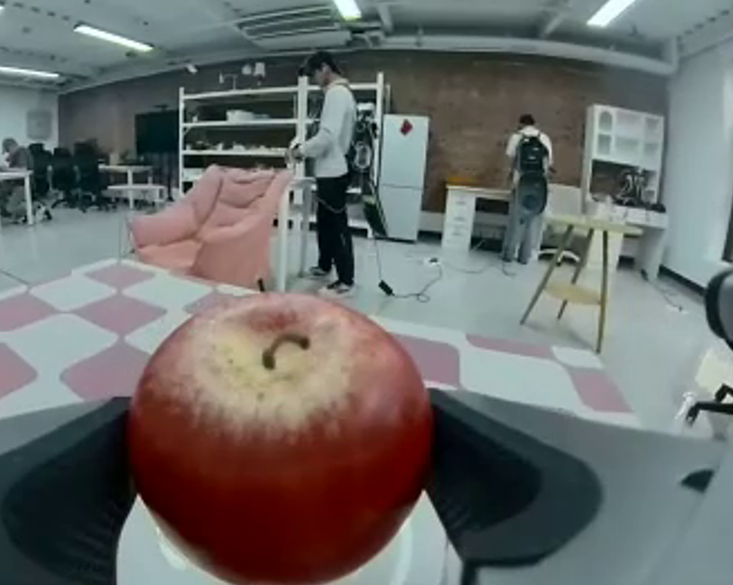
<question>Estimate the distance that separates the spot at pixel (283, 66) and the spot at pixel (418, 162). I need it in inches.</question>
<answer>96.1 inches</answer>
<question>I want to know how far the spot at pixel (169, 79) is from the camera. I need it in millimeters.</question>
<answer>3996 millimeters</answer>
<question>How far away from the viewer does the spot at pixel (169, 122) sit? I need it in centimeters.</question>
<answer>413.1 centimeters</answer>
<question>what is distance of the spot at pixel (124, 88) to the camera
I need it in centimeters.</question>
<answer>402.3 centimeters</answer>
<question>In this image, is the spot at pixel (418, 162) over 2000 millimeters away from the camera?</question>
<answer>yep</answer>
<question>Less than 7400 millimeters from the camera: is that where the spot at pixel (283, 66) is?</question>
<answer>yep</answer>
